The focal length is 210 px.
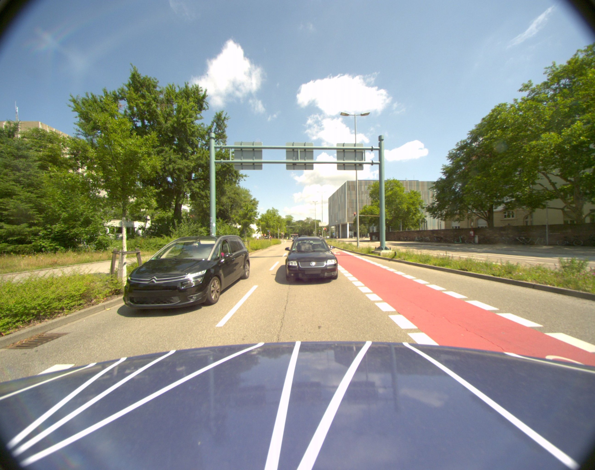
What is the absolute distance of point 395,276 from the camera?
304 inches

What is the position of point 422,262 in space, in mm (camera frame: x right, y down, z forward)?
(5459, 1093, 9218)

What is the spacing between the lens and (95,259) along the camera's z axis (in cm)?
1181

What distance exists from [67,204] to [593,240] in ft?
135

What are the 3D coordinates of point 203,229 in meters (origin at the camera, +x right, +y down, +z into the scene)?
(-10.73, -0.86, 23.45)

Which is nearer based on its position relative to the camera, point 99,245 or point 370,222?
point 99,245

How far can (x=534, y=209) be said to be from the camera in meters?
23.8

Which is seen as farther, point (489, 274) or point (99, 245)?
point (99, 245)

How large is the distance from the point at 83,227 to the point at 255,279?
13111 mm

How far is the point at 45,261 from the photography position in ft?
33.4

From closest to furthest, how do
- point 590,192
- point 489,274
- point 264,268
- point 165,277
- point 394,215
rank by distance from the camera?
point 165,277 < point 489,274 < point 264,268 < point 590,192 < point 394,215

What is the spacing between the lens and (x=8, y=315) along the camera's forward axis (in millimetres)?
3446

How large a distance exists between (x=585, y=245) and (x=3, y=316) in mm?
35331

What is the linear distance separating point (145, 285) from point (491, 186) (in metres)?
29.9

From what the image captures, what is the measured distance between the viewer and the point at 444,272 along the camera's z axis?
7.60m

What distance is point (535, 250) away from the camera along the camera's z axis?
1802 cm

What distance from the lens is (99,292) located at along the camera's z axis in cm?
505

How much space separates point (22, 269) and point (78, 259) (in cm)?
235

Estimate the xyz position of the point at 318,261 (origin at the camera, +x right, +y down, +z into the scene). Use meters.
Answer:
(0.59, 0.72, 6.24)

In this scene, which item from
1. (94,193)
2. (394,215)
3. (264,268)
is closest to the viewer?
(94,193)

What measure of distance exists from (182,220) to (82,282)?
18095mm

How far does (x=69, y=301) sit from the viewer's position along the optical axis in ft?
14.0

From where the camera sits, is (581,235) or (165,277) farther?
(581,235)
